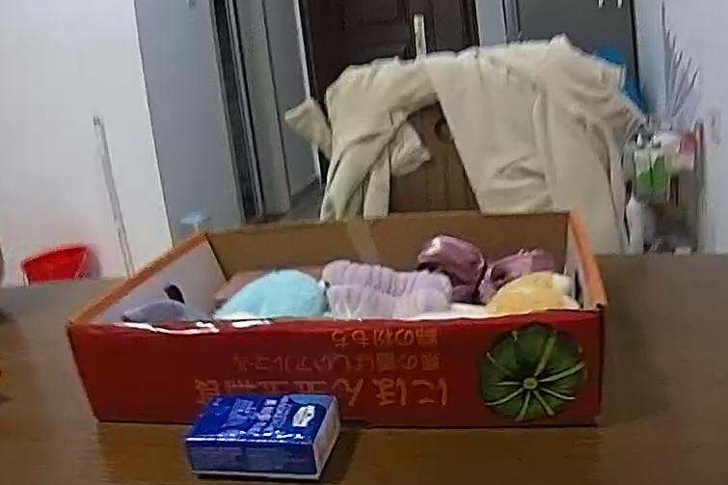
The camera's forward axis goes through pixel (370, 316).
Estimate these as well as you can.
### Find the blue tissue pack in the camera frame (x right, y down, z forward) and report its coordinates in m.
(-0.050, 0.050, 0.370)

